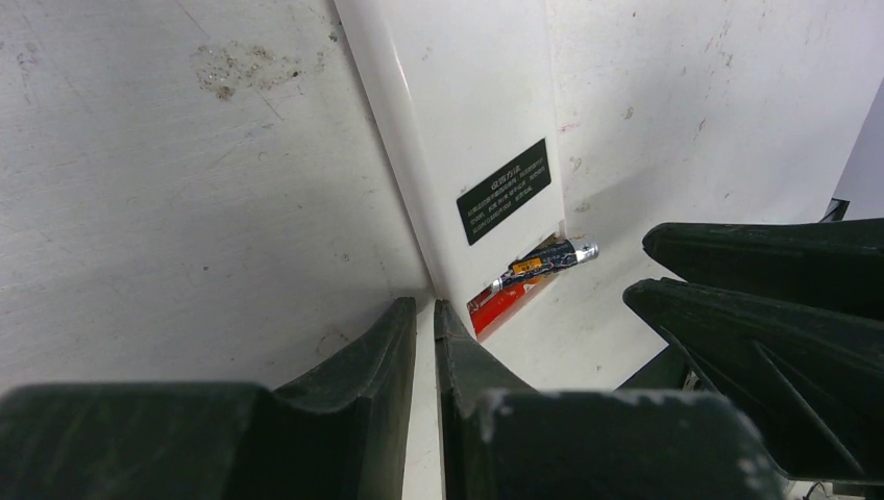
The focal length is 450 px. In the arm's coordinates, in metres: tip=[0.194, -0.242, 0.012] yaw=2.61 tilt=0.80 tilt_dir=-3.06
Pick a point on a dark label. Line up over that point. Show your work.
Dark label: at (505, 192)
Spot straight below the gripper: (413, 299)
Offset right in the image ≈ 0.020 m
Offset up in the image ≈ 0.039 m
Image right, in the arm's axes = (cos(yaw), sin(yaw)) = (cos(2.61), sin(2.61)) = (-0.862, 0.507)
Image up, in the arm's axes = (-sin(yaw), cos(yaw)) = (-0.507, -0.862)
Move = offset right * image right + offset up * image up = 0.020 * (-0.862, 0.507) + 0.039 * (-0.507, -0.862) = (-0.037, -0.023) m
Target = tip + move = (0.194, -0.242) + (-0.037, -0.023) = (0.157, -0.265) m
Distance to move = sqrt((-0.037)^2 + (-0.023)^2) = 0.044 m
Already lined up (within 0.02 m)? 0.044 >= 0.02, so no
